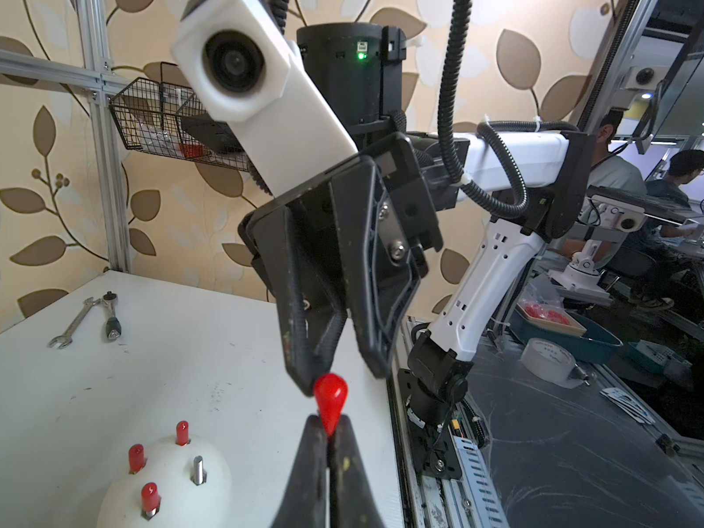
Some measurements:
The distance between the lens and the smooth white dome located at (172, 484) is 25.1 cm.
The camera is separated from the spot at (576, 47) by 59.7 cm.
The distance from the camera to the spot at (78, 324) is 52.1 cm.
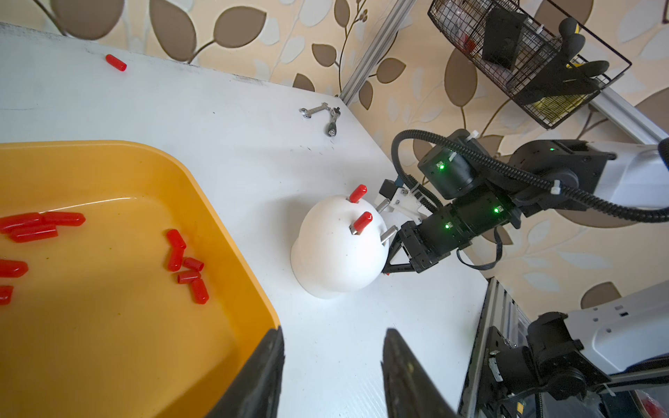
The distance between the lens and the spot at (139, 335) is 19.3 cm.
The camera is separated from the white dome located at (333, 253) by 25.2 cm.
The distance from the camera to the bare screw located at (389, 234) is 26.4 cm.
